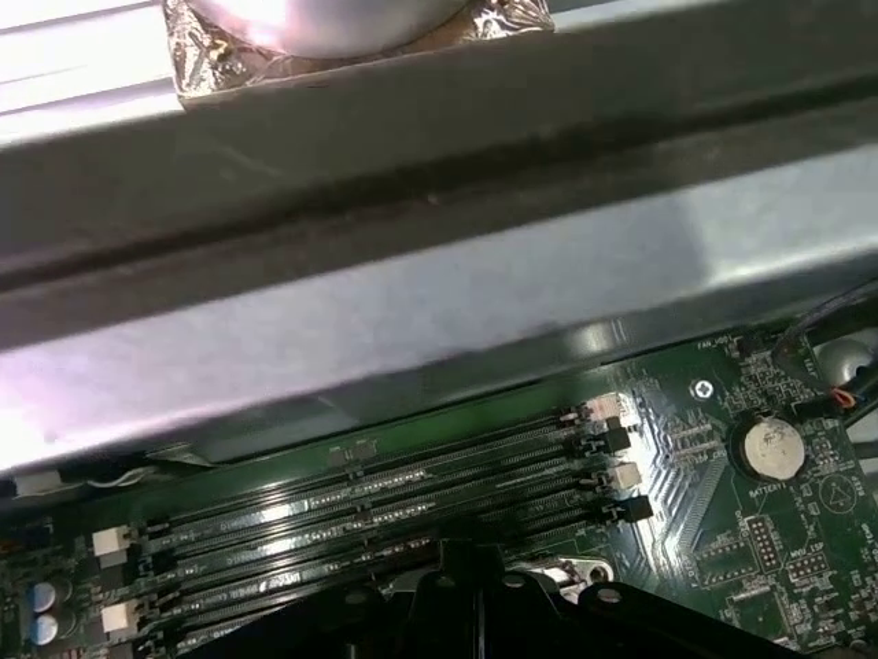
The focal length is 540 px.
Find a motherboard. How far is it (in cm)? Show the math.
Pixel: (663, 470)
Edges: (102, 497), (864, 489)
Apparent span = √((864 - 102)² + (497 - 489)²) = 762 px
Physical span ≈ 25.0 cm
Depth = focal length × physical span / apparent span = 540 × 25.0 / 762 = 17.7 cm
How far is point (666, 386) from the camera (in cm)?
18.5
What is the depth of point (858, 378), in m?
0.198
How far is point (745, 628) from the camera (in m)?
0.169
